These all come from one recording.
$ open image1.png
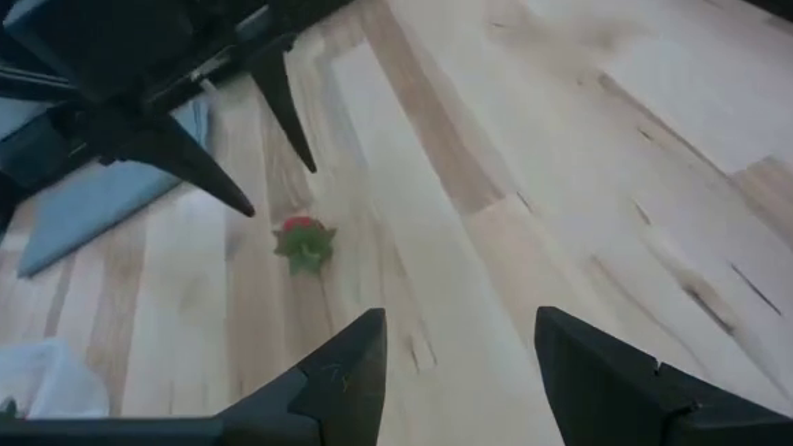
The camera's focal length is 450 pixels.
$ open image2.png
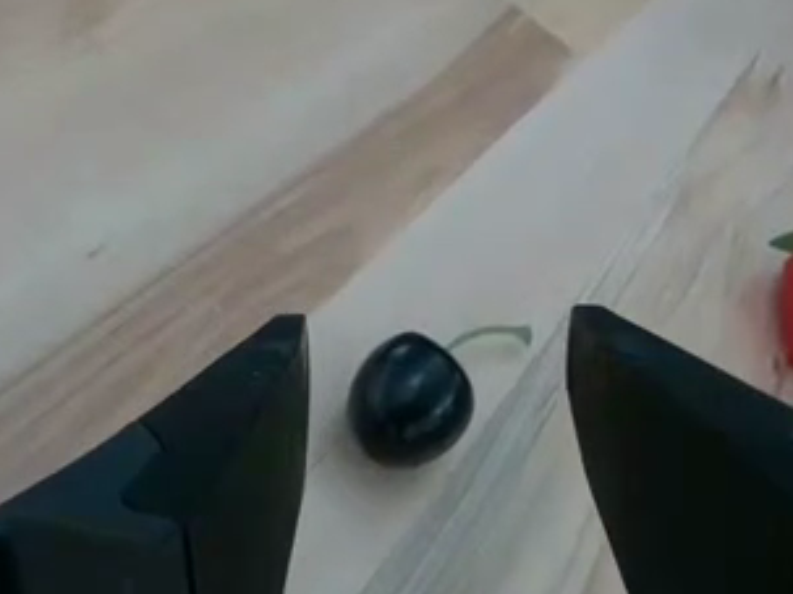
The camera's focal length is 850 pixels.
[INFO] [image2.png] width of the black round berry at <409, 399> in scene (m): 0.025
